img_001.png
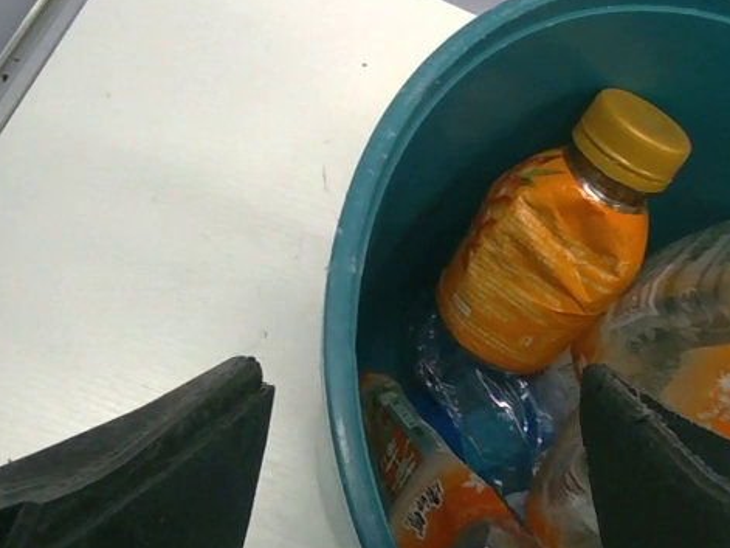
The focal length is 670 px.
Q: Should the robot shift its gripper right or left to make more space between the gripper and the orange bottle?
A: left
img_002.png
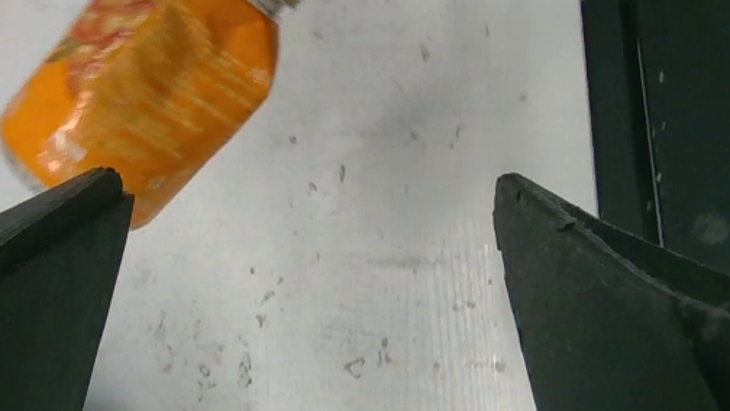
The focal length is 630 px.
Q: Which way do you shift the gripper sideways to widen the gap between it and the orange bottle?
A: right
